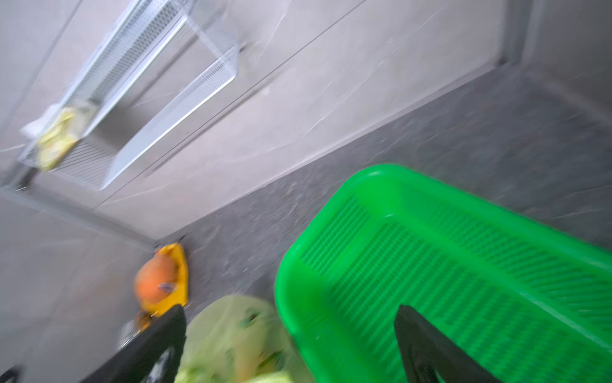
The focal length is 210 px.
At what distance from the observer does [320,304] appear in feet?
1.158

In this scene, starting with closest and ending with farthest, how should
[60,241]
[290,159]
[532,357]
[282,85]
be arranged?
[532,357] < [282,85] < [290,159] < [60,241]

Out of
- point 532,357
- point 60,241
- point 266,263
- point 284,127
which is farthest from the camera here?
point 60,241

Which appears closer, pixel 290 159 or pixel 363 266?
pixel 363 266

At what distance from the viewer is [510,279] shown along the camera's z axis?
0.842 ft

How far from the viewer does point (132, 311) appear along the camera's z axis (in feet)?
2.472

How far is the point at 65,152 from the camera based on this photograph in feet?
1.240

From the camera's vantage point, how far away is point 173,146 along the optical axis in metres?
0.546

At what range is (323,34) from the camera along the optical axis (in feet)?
1.265

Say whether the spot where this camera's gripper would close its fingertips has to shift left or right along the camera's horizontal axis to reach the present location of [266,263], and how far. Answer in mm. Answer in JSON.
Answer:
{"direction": "left", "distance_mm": 64}

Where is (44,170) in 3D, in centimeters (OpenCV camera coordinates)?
(-46.9, -3.8, 40.1)

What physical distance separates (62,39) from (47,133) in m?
0.154

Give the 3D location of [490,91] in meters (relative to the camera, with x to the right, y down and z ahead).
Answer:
(0.361, -0.173, 0.395)

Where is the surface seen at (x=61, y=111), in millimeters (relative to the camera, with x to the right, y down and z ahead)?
(-396, -127, 362)

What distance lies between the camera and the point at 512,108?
36.1cm

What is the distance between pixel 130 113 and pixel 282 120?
33.4 cm

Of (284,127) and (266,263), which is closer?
(266,263)

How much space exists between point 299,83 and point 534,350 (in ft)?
1.611

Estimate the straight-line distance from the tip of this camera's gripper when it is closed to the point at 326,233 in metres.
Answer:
0.258

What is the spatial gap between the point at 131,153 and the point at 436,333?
0.539 metres

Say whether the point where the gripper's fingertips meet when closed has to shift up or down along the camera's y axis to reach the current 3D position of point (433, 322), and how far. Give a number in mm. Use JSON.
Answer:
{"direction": "down", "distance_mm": 108}

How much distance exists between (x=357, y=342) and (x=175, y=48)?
0.548 m

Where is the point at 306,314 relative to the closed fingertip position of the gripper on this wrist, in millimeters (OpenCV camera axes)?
(17, 116, 217)

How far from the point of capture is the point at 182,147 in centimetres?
54.9

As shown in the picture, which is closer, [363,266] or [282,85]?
[363,266]

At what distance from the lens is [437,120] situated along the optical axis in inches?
16.72

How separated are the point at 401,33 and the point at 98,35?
53.0cm
